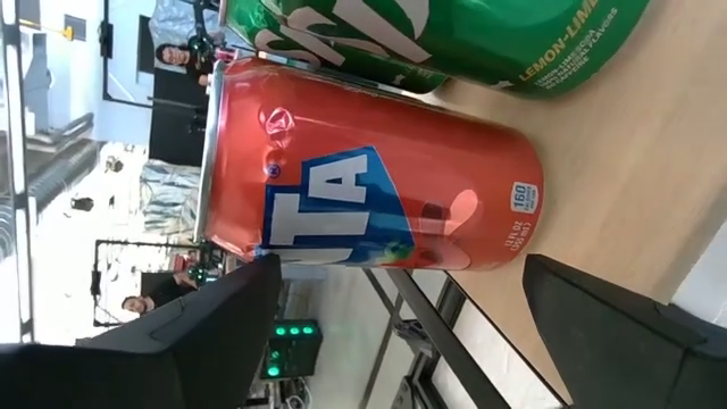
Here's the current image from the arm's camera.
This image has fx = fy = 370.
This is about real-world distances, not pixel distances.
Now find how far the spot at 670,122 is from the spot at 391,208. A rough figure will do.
9 cm.

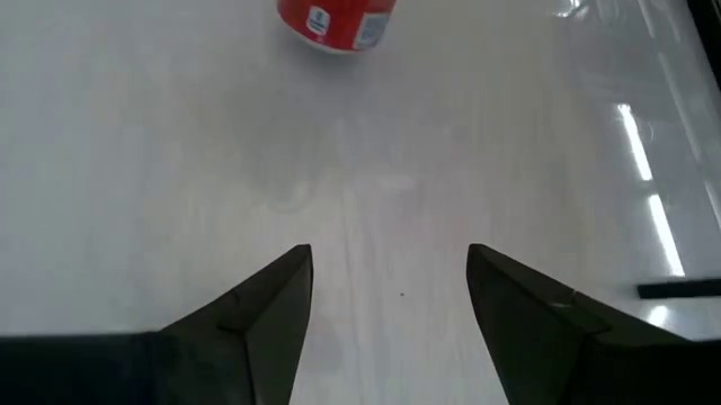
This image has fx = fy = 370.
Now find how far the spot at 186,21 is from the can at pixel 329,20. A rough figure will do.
9 cm.

